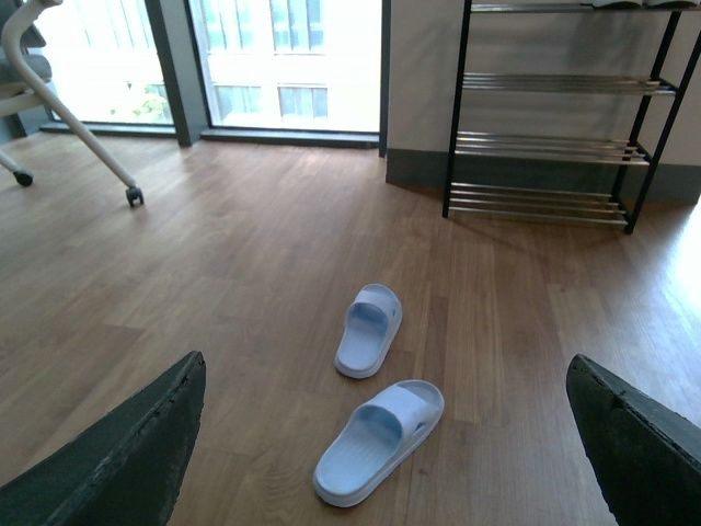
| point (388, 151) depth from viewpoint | 139.7 centimeters. |
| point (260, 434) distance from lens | 67.8 centimeters. |
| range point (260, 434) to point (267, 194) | 91.7 centimeters. |
